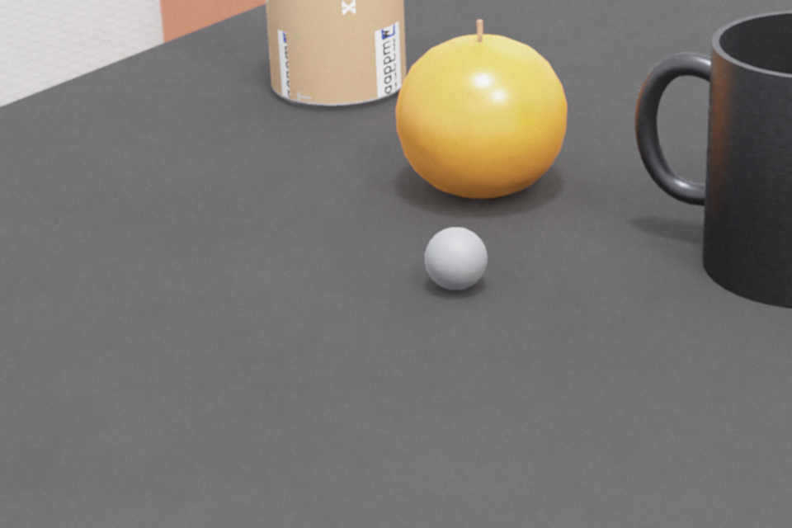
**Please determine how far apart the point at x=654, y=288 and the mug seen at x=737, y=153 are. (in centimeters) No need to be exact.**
7cm

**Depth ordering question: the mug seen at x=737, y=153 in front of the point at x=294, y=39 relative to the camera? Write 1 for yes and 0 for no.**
1

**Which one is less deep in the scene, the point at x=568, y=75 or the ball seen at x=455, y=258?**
the ball seen at x=455, y=258

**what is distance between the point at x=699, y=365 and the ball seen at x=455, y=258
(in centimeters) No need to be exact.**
11cm

